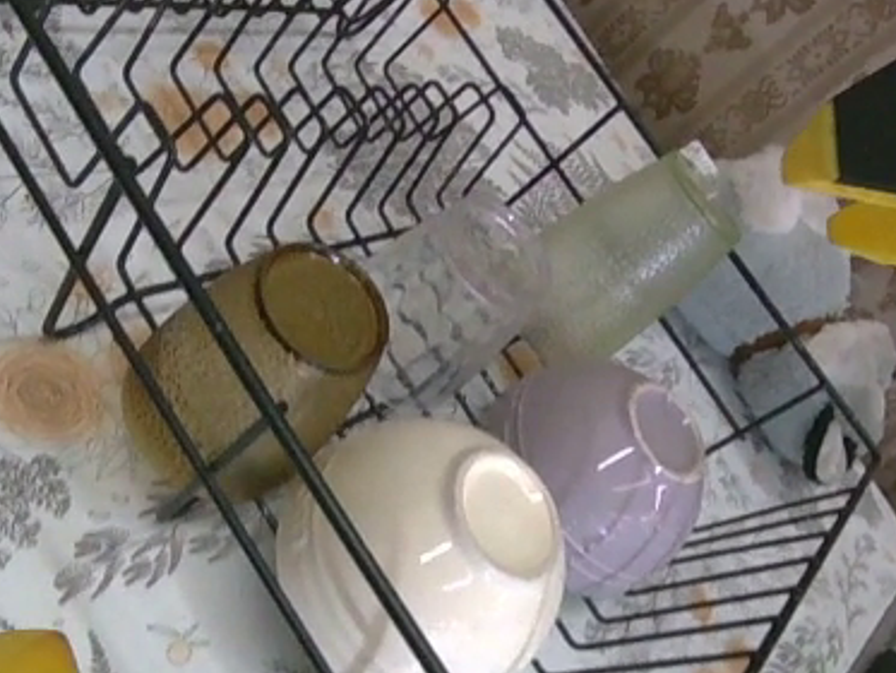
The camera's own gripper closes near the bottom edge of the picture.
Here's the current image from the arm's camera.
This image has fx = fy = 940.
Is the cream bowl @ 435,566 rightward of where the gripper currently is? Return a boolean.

false

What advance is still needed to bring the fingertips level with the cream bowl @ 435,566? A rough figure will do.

approximately 7 inches

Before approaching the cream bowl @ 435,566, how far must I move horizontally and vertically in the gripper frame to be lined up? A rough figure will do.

left 1 inch and down 5 inches

